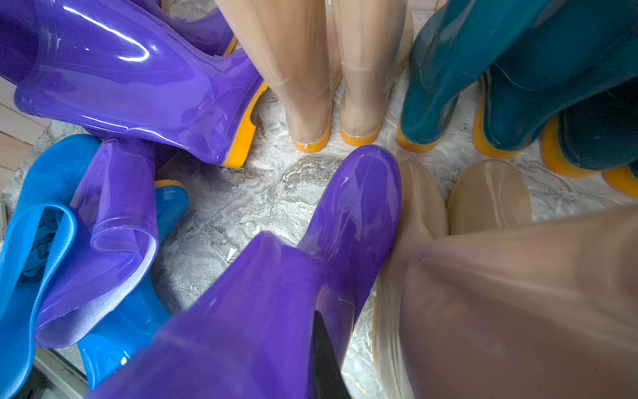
In this picture, how far from the camera is the spot at (272, 75)?
a. 20.9 cm b. 4.8 cm c. 10.0 cm
a. 20.9 cm
In this picture, how far from the camera is the spot at (54, 133)?
a. 28.1 cm b. 51.0 cm c. 92.5 cm
b. 51.0 cm
Find the depth of the spot at (71, 113).
a. 15.7 cm b. 27.6 cm c. 8.9 cm d. 48.6 cm
b. 27.6 cm
From the viewpoint of this shot, is the spot at (466, 119) under 73 cm away?
a. No b. Yes
b. Yes
The spot at (217, 215) — depth?
a. 10.8 cm b. 19.7 cm c. 5.9 cm d. 36.0 cm
d. 36.0 cm
